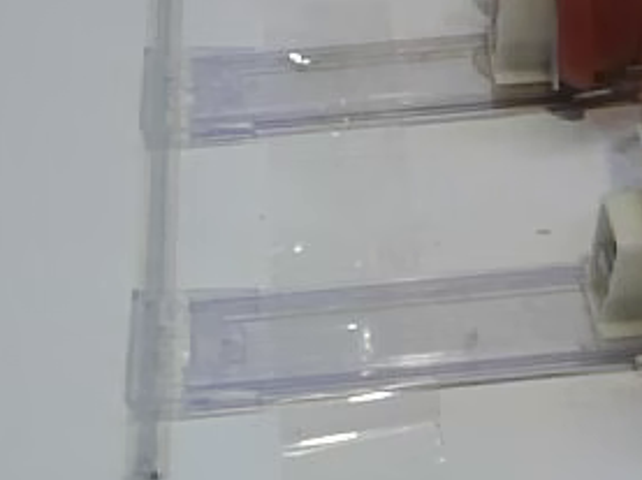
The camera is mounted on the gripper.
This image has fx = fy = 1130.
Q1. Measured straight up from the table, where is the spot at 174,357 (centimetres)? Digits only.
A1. 0.0

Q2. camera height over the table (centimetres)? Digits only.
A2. 27.3

